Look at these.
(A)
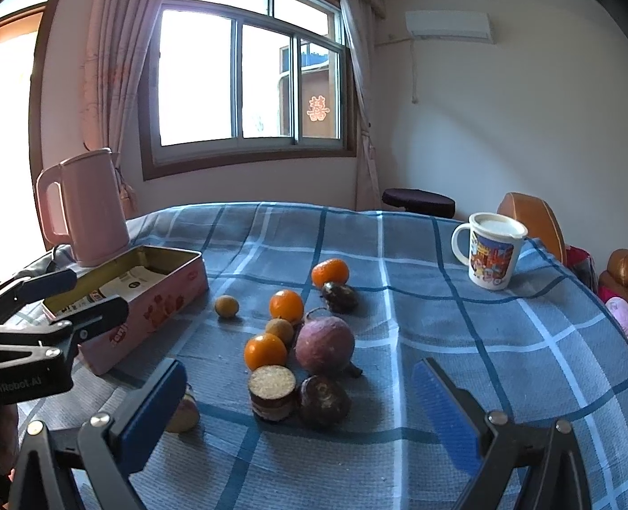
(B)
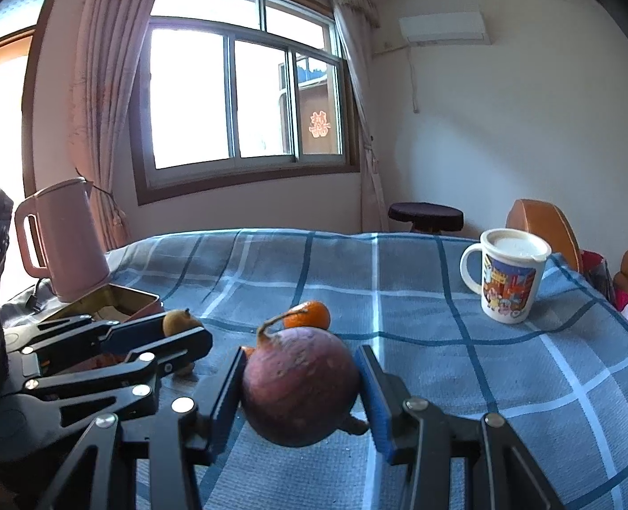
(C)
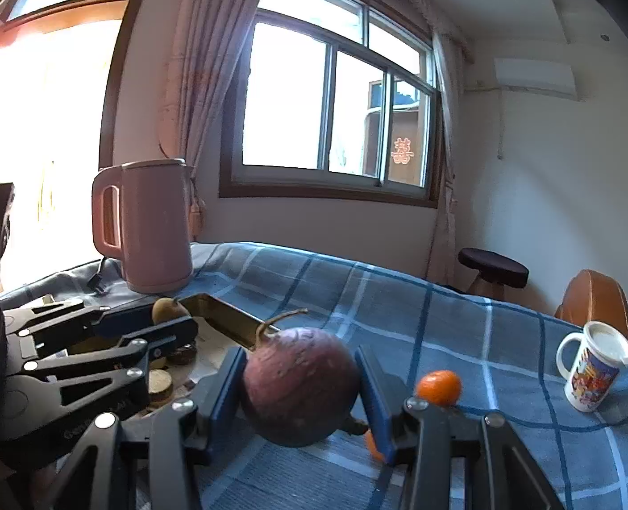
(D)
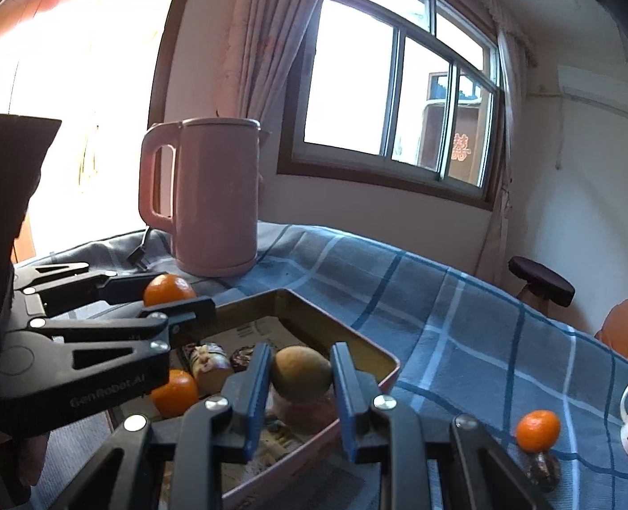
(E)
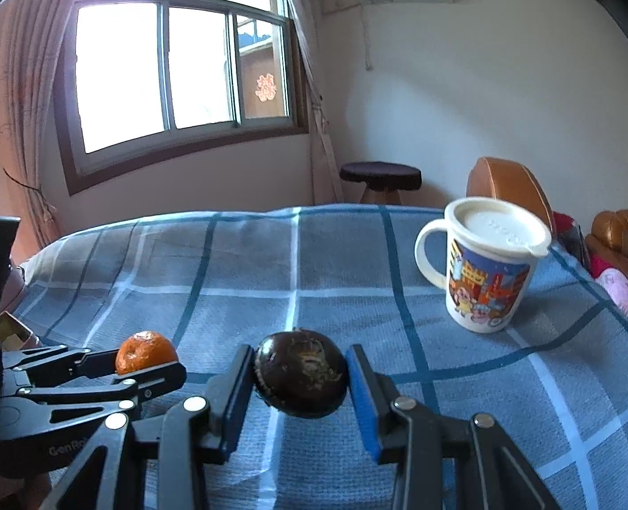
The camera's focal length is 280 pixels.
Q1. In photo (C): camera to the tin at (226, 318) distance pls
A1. 0.319m

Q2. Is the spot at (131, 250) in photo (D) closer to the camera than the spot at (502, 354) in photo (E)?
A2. No

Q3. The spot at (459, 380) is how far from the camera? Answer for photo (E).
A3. 0.166m

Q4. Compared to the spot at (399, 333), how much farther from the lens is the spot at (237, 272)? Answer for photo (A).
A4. 0.129m

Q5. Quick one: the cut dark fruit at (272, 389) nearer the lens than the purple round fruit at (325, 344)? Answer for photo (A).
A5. Yes

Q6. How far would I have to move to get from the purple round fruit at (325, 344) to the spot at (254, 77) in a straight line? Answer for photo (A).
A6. 1.860m

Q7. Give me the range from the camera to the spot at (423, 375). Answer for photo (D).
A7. 0.237m

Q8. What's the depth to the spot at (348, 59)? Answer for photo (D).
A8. 1.142m

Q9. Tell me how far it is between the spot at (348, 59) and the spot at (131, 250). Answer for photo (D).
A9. 1.353m

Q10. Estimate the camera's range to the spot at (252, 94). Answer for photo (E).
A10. 1.748m

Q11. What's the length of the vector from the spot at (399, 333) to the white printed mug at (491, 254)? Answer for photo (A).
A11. 0.204m

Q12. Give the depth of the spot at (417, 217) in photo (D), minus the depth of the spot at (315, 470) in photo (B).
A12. 1.474m

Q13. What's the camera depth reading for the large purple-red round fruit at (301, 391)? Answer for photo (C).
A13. 0.083m

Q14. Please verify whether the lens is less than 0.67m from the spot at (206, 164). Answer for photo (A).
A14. No

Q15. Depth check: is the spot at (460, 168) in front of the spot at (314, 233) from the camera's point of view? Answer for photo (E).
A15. No

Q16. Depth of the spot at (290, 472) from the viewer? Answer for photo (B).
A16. 0.132m

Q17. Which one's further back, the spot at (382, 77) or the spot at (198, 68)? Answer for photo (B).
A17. The spot at (382, 77)

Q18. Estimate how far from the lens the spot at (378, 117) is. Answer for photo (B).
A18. 2.378m

